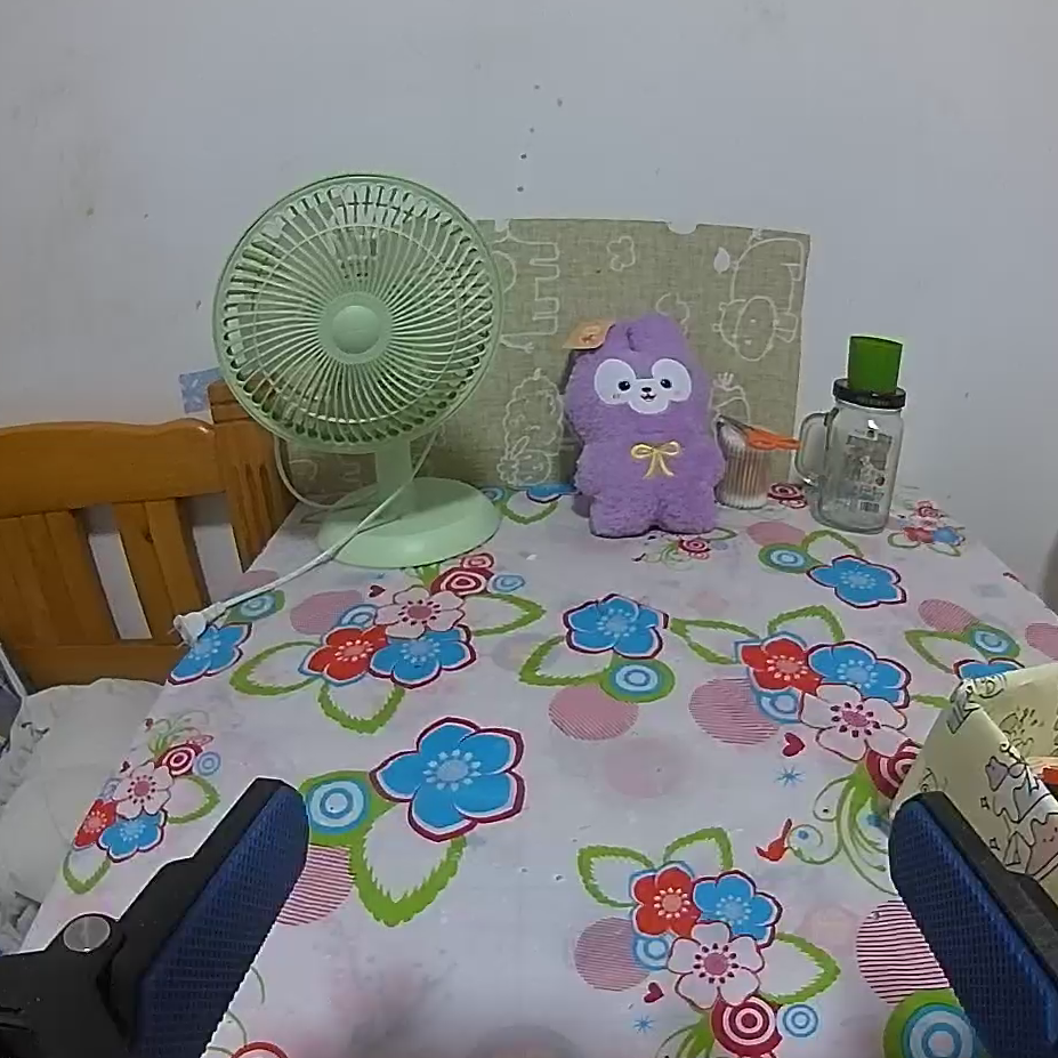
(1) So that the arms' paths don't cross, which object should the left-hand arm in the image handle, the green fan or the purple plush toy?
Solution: the green fan
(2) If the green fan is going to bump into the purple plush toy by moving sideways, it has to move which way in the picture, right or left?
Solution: right
